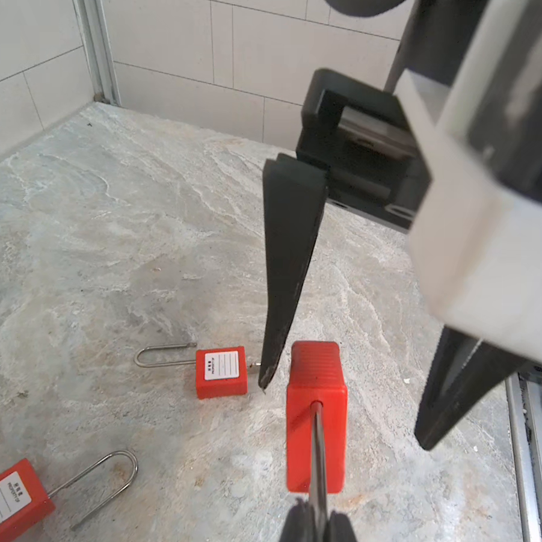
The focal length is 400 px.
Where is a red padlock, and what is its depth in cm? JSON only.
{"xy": [222, 367], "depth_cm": 37.0}
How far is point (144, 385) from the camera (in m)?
0.373
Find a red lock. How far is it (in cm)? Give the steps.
Pixel: (314, 374)
Edges: (286, 417), (346, 417)
Apparent span = 346 − 286 = 60 px
Physical span ≈ 2.0 cm
Depth = focal length × physical span / apparent span = 400 × 2.0 / 60 = 13.3 cm
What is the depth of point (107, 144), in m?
0.649
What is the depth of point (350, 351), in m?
0.428
